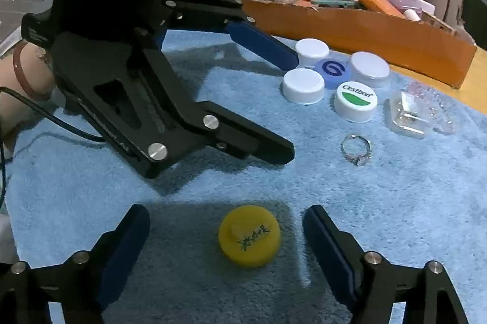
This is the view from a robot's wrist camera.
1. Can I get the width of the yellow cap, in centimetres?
roughly 3 centimetres
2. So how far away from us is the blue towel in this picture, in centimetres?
roughly 9 centimetres
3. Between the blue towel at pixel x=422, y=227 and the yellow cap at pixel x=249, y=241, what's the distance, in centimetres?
roughly 10 centimetres
